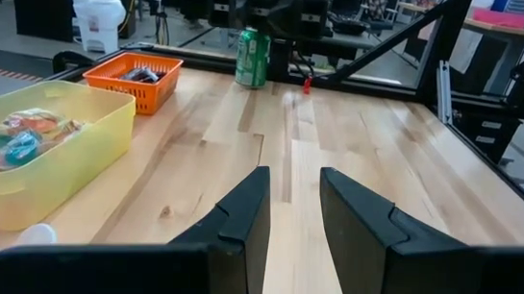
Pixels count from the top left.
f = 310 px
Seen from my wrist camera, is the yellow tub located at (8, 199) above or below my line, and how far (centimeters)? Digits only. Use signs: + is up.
-8.3
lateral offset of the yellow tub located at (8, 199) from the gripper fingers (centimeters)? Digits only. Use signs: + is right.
-21.7
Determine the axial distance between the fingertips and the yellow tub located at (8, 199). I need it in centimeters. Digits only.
11.3
